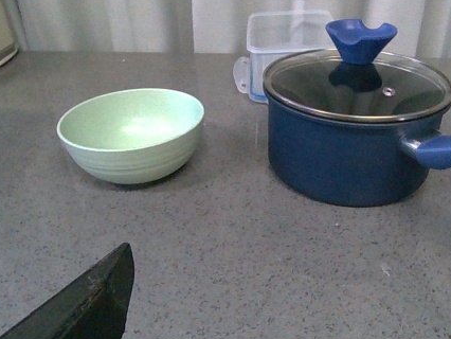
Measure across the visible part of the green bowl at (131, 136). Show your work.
True span ≈ 11.7 cm
Edge pixels: (63, 145), (200, 128)
Apparent span = √((200 - 63)² + (145 - 128)²) = 138 px
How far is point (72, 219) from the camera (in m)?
0.357
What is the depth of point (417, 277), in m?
0.300
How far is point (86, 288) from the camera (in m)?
0.081
